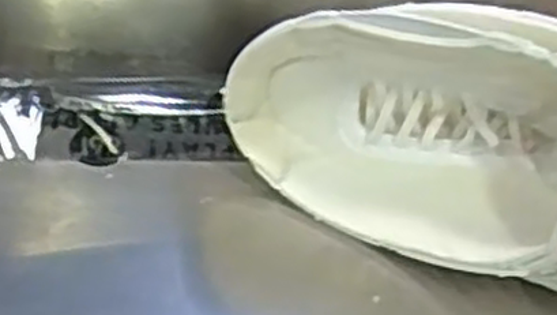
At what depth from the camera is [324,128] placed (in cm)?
60.2

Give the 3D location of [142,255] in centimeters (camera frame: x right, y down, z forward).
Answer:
(-7.7, 5.6, 54.2)

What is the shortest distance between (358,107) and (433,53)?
0.076 m

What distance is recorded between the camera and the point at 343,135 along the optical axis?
60.0 centimetres

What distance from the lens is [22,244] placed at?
21.32 inches

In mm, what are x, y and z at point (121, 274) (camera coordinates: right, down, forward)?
(-86, 65, 528)

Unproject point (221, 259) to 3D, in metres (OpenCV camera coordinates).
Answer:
(-0.036, 0.064, 0.598)

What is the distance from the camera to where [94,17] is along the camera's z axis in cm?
59.9

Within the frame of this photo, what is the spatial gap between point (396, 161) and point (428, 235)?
1.99 inches

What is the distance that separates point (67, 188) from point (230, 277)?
11.5cm

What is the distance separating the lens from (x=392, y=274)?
58.2 centimetres

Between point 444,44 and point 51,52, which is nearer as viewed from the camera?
point 444,44

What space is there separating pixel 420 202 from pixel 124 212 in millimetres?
179

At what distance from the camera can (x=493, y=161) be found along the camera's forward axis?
0.587m

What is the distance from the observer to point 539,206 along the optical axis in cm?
56.8

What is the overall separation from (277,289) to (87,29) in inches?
7.97

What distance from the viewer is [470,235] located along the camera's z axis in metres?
0.571

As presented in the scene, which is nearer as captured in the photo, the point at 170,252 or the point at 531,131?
the point at 170,252

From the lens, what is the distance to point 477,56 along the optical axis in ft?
1.741

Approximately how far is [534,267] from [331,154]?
0.142 metres

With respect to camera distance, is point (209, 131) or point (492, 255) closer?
point (492, 255)
